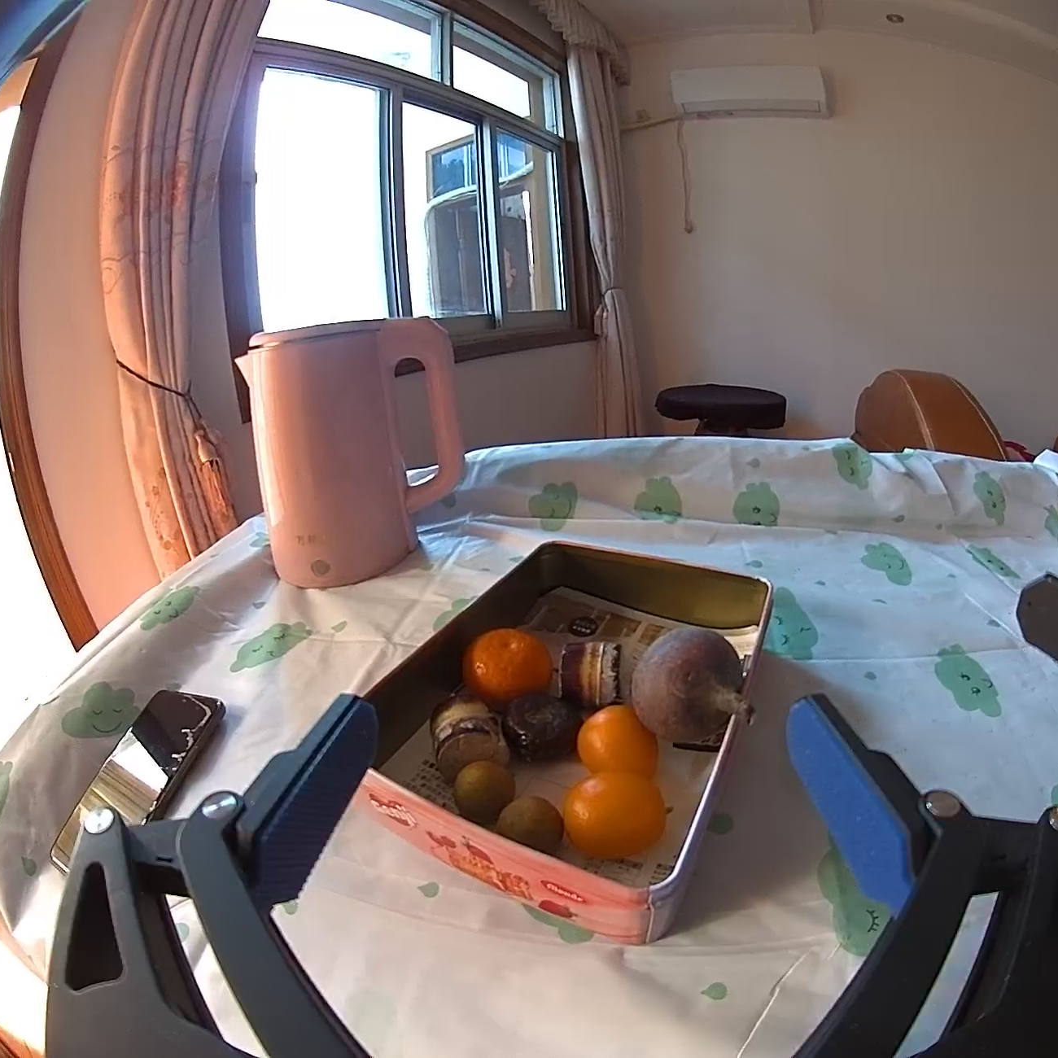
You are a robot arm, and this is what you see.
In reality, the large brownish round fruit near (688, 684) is 1.9 inches wide.
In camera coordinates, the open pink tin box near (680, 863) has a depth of 4.9 inches.
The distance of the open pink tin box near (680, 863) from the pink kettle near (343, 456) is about 14.0 inches.
